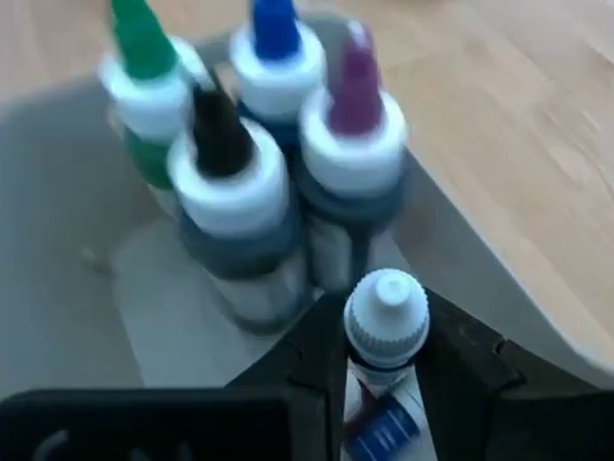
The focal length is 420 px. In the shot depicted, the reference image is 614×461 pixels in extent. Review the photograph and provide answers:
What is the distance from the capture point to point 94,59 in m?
0.276

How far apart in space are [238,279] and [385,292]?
6.0 cm

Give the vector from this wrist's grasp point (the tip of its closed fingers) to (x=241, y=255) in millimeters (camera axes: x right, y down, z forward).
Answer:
(-36, -12, 7)

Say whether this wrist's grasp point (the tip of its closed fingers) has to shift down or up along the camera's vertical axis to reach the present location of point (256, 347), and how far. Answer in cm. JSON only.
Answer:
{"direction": "down", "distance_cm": 3.0}

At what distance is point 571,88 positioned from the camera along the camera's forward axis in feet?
0.819

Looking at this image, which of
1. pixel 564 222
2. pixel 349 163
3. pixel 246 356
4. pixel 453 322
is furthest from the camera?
pixel 564 222

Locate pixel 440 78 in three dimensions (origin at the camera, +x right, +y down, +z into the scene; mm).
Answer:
(85, -96, 258)

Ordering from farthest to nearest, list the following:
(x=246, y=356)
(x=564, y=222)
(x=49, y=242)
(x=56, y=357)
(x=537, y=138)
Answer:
(x=537, y=138) → (x=564, y=222) → (x=246, y=356) → (x=49, y=242) → (x=56, y=357)

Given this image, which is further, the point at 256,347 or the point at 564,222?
the point at 564,222

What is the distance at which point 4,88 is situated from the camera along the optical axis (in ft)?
0.866

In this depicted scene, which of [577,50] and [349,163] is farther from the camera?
[577,50]

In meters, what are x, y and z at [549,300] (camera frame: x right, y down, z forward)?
(0.112, 0.032, 0.182)

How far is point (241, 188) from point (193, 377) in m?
0.104

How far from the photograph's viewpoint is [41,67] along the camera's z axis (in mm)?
273

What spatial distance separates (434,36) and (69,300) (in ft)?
0.868

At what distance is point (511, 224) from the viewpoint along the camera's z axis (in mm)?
203

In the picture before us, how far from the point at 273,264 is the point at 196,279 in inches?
3.22

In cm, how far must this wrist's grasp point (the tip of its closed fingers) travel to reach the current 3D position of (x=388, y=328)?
2.9

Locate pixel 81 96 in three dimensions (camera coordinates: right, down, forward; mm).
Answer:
(-76, -45, 146)

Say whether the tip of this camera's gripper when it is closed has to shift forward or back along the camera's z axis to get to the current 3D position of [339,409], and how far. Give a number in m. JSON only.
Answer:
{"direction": "back", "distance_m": 0.032}

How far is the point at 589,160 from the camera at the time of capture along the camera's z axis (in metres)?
0.222

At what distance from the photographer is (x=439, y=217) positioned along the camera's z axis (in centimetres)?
15.3

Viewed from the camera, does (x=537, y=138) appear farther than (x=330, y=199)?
Yes

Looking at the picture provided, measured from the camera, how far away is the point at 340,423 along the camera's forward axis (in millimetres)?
80

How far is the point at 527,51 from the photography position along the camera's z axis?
0.882 ft

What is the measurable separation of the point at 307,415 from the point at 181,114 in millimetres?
96

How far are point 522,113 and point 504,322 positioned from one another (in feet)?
0.512
